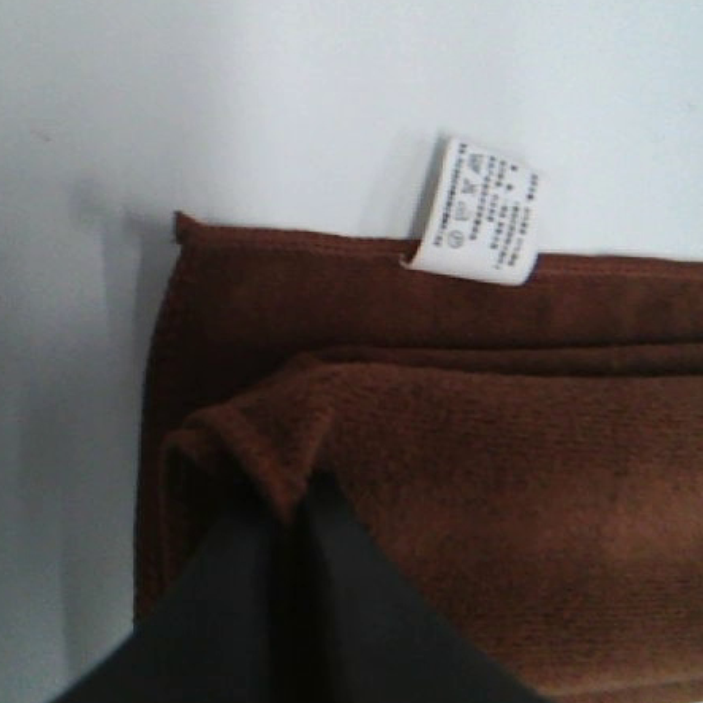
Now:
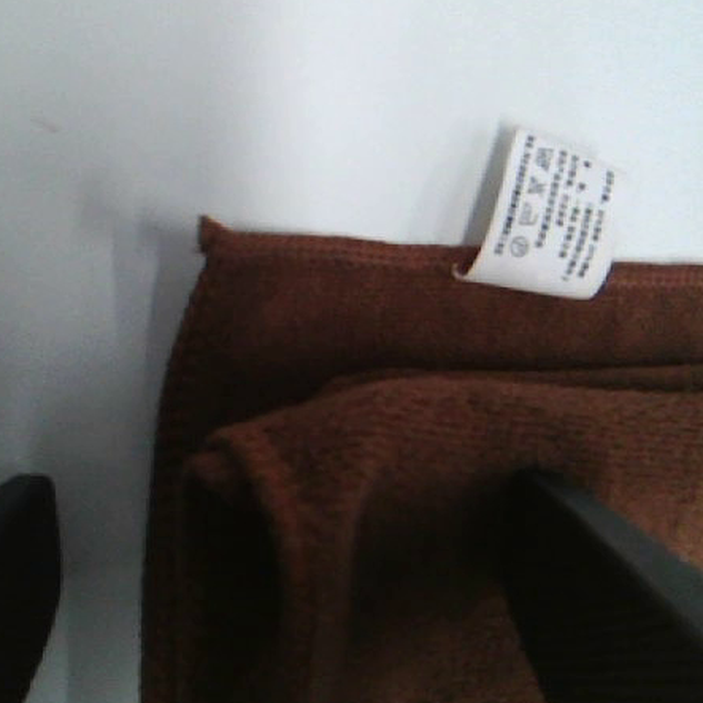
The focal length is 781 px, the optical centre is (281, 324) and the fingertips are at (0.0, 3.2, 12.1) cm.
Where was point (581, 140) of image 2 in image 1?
[512, 144]
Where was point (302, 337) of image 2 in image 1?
[268, 317]
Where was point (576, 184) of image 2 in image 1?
[504, 185]
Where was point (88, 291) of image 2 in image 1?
[80, 277]
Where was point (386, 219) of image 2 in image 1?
[340, 212]
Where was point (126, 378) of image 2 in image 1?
[115, 352]
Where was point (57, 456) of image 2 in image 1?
[57, 424]
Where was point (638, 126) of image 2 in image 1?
[565, 132]
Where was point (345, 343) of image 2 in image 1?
[306, 323]
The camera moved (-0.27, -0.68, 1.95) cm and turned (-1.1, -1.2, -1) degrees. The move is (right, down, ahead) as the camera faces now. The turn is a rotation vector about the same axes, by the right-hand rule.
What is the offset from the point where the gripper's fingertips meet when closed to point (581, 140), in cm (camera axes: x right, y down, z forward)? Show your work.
Same point in image 1: (512, 144)
Lens distortion: small
With the camera's turn undone = (512, 144) rotated by (1.1, 1.2, 1) degrees = (534, 131)
Parallax in x = 534 − 581 = -47 px
Pixels from centre = 534 − 281 = 253 px
Depth = (focal length × move right − pixels from centre × move ahead) / parallax = (781 × (-0.27) − 253 × 1.95) / (-47) = (-210.87 − 493.35) / (-47) = -704.22 / (-47) = 15.0 cm
Right of the camera = (x − centre x) × depth / focal length = (581 − 281) × 15.0 / 781 = 5.8 cm
Down from the camera = (y − centre y) × depth / focal length = (140 − 324) × 15.0 / 781 = -3.5 cm
Offset = (right, down, depth) − fingertips = (5.8, -3.5, 15.0) − (0.0, 3.2, 12.1) = (5.8, -6.7, 2.9) cm
Would the fingertips close on that exact spot? no
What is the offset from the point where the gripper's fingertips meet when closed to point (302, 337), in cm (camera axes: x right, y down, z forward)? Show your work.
Same point in image 1: (268, 317)
Lens distortion: small
With the camera's turn undone = (268, 317) rotated by (1.1, 1.2, 1) degrees = (285, 302)
Parallax in y = 302 − 337 = -35 px
Pixels from centre = 302 − 324 = -22 px
Depth = (focal length × move down − pixels from centre × move ahead) / parallax = (781 × (-0.68) − (-22) × 1.95) / (-35) = (-531.08 − (-42.9)) / (-35) = -488.18 / (-35) = 13.9 cm
Right of the camera = (x − centre x) × depth / focal length = (302 − 281) × 13.9 / 781 = 0.4 cm
Down from the camera = (y − centre y) × depth / focal length = (337 − 324) × 13.9 / 781 = 0.2 cm
Offset = (right, down, depth) − fingertips = (0.4, 0.2, 13.9) − (0.0, 3.2, 12.1) = (0.4, -3.0, 1.8) cm
Would the fingertips close on that exact spot? no
